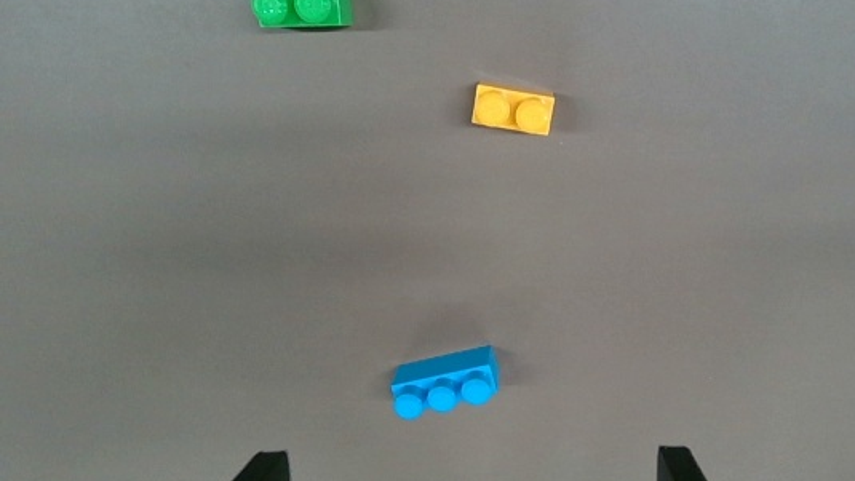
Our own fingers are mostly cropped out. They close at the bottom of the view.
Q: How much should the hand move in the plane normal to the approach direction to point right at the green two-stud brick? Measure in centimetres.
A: Move the gripper 15.6 centimetres to the left and 20.0 centimetres up.
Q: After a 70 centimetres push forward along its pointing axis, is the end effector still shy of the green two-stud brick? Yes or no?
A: No
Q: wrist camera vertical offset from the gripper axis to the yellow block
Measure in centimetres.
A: 12.6 centimetres up.
